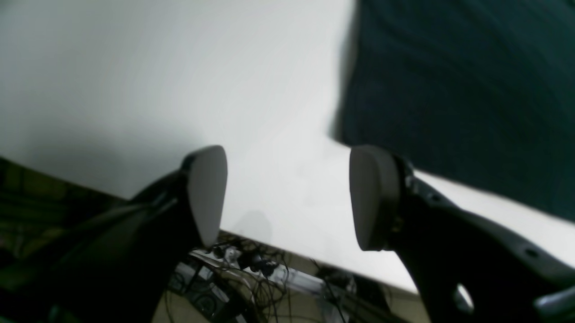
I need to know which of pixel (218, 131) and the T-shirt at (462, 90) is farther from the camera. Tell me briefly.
The T-shirt at (462, 90) is deeper.

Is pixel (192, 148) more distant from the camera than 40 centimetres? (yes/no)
no

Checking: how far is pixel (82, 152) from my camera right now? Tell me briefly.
Its depth is about 18.9 centimetres.

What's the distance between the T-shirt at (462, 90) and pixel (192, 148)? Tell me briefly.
I get 27.5 centimetres.

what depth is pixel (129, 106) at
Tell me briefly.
Looks like 20.5 centimetres.

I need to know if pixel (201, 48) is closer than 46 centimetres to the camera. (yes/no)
yes

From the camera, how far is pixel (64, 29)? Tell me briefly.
I'd estimate 21.5 centimetres.

